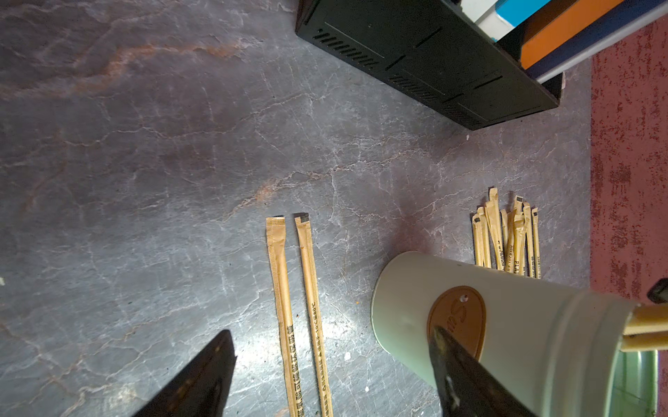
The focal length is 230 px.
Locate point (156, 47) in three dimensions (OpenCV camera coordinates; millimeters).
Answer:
(-113, -97, 151)

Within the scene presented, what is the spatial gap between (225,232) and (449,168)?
262 millimetres

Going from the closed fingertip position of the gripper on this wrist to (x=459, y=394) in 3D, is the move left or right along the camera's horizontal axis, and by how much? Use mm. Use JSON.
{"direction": "right", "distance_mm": 41}

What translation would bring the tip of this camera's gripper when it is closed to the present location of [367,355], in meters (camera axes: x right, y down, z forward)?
(0.036, 0.088, 0.137)

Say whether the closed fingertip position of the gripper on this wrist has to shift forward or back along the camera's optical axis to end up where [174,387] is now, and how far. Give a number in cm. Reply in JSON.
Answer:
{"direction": "back", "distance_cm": 2.9}

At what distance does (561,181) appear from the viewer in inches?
17.84

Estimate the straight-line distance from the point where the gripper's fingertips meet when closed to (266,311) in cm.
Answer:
10.7

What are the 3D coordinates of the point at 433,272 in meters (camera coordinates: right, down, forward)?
(0.089, 0.053, 0.204)

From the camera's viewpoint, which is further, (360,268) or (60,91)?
(360,268)

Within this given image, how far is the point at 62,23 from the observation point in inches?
5.15

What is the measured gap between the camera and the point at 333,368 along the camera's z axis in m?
0.214

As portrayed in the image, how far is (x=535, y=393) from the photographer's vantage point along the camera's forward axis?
0.118 meters

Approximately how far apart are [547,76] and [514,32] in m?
0.048

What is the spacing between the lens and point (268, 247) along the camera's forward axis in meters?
0.184

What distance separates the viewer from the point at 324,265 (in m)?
0.209

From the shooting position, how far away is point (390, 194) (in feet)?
0.804

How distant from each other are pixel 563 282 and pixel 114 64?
0.704 m

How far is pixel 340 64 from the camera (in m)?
0.216

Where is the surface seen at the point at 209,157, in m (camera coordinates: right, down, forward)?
(-0.086, -0.033, 0.166)

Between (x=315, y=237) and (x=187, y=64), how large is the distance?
15.0 cm

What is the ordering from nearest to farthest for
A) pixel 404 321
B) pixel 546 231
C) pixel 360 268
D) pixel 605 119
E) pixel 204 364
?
pixel 204 364 < pixel 404 321 < pixel 360 268 < pixel 546 231 < pixel 605 119

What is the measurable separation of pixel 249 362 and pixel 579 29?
0.337 meters

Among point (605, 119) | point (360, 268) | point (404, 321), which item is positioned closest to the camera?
point (404, 321)

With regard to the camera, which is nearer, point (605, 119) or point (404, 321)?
point (404, 321)

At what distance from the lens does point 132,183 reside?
0.478 ft
